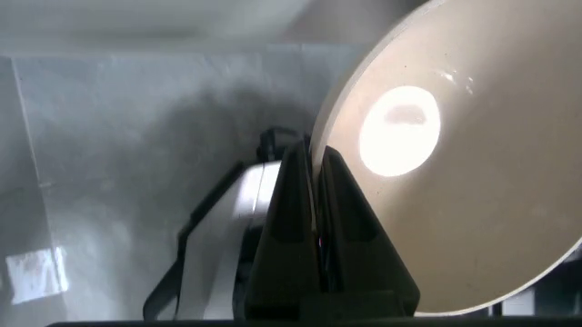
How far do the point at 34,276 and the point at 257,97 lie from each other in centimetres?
55.2

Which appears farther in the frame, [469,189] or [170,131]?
[170,131]

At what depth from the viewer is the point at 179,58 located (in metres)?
0.614

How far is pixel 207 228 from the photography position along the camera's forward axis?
1.489 feet

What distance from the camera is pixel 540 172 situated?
0.563 feet

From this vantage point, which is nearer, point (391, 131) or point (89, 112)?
point (391, 131)

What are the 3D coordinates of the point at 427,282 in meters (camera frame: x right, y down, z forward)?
(0.080, 0.066, 0.171)

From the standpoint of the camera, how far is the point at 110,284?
2.093 ft

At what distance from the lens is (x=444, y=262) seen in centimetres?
18.0

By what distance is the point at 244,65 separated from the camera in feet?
2.165

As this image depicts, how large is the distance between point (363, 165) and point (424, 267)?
0.072 m

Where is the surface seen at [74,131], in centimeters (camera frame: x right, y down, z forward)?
(-42.0, -7.2, 56.5)

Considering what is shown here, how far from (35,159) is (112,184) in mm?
136

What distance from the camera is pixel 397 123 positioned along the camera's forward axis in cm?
17.9

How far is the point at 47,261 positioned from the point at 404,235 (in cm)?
68.2

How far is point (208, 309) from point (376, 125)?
42.7 cm

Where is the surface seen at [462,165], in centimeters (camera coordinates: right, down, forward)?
(11.1, -0.2, 19.0)

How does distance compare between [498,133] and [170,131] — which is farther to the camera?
[170,131]

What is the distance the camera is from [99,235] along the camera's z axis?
2.015 feet

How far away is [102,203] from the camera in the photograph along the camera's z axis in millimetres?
604

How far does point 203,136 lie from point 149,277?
341 mm
